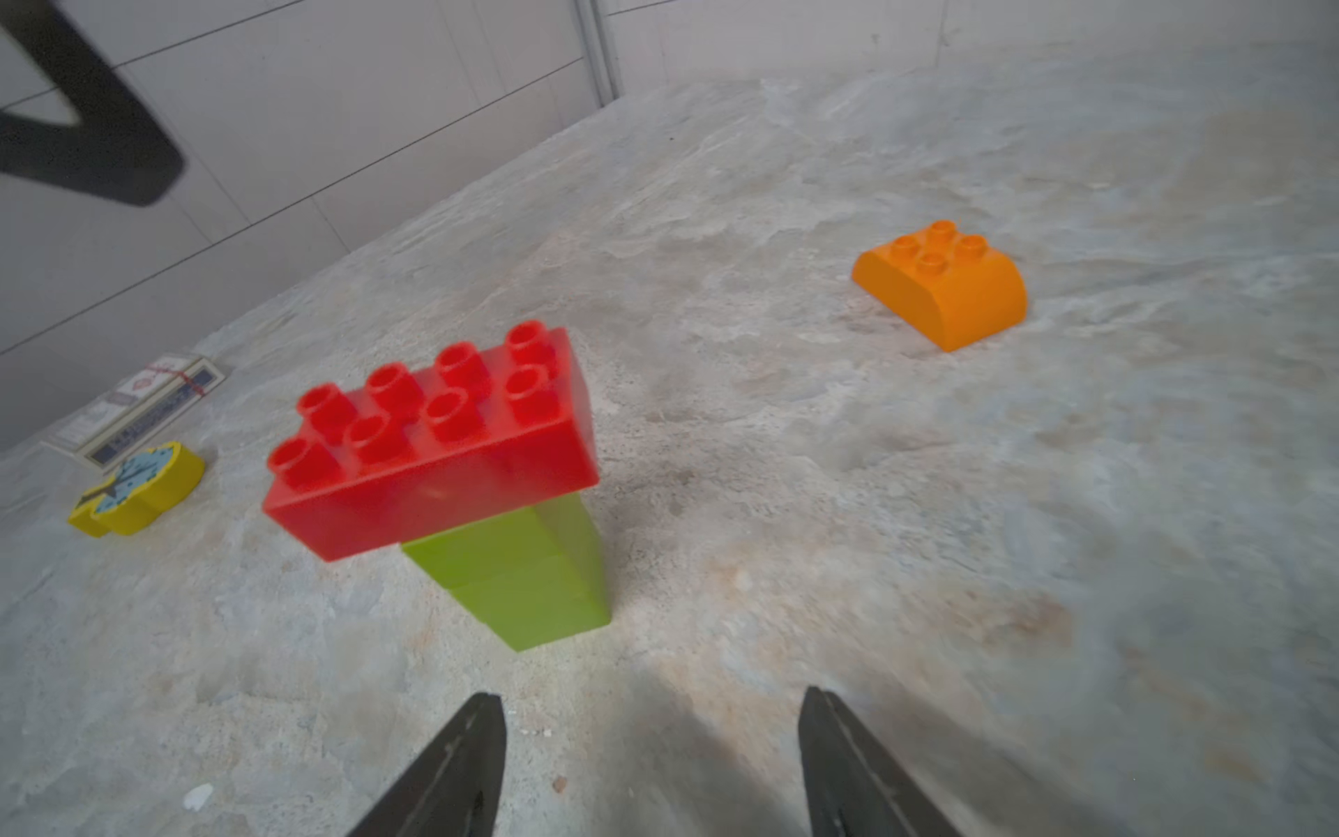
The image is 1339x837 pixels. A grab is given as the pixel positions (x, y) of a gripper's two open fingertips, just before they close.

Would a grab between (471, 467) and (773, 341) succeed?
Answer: No

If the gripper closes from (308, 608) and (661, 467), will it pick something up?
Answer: Yes

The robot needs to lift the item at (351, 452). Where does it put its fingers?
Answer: [[376, 683], [583, 359]]

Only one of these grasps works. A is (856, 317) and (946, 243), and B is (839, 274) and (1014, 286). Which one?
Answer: A

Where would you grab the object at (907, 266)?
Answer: [[858, 320], [1018, 263]]

